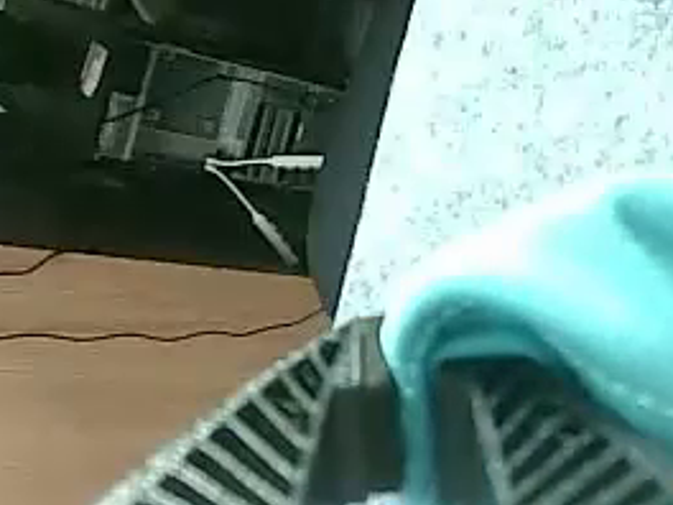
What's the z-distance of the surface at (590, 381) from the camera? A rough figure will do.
0.1m.
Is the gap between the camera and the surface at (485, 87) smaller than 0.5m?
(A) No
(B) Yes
B
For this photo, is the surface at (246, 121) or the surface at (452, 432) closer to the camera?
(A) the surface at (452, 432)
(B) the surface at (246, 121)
A
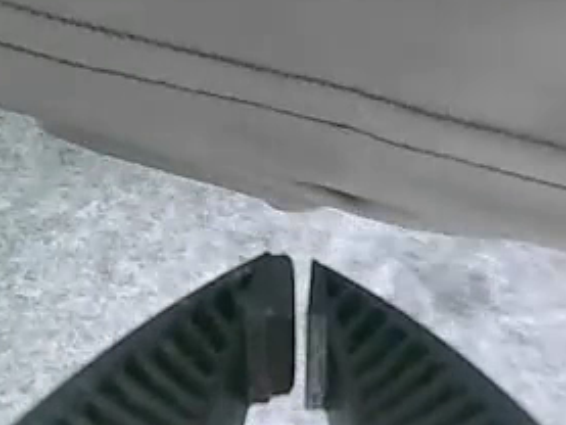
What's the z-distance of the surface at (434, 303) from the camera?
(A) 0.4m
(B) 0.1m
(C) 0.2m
C
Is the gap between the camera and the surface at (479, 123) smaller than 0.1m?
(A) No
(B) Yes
A
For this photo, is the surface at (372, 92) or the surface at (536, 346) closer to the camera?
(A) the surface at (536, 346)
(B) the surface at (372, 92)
B
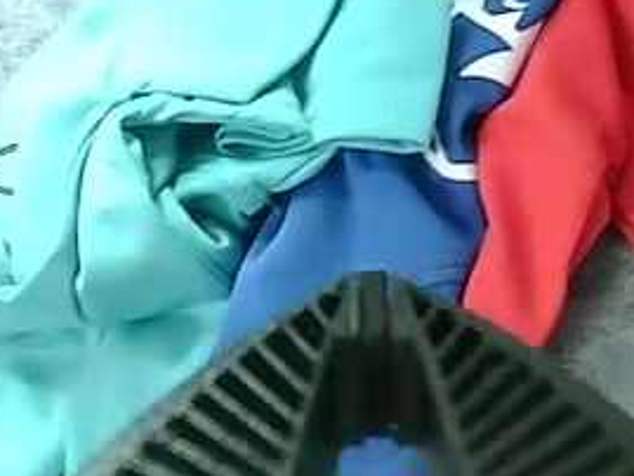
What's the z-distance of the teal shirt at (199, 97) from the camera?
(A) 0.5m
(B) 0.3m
B
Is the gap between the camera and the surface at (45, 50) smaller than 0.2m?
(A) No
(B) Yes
A
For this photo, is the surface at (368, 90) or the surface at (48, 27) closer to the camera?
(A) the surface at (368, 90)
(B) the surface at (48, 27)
A
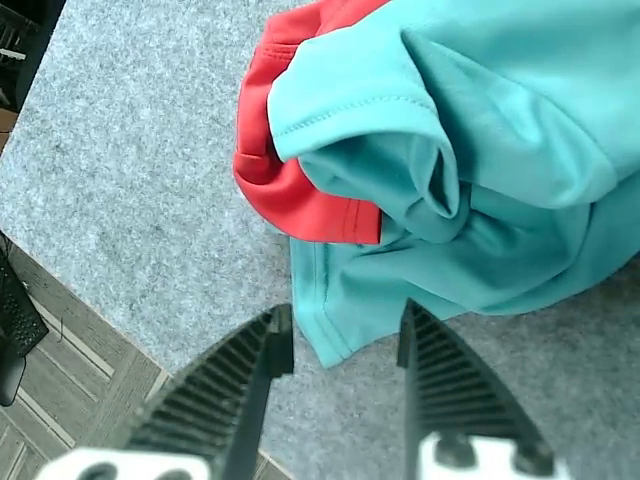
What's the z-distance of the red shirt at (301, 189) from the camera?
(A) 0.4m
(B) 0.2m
B
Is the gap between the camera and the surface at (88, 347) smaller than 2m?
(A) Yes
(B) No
A
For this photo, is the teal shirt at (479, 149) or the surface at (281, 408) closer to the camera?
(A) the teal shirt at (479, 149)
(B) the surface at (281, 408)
A
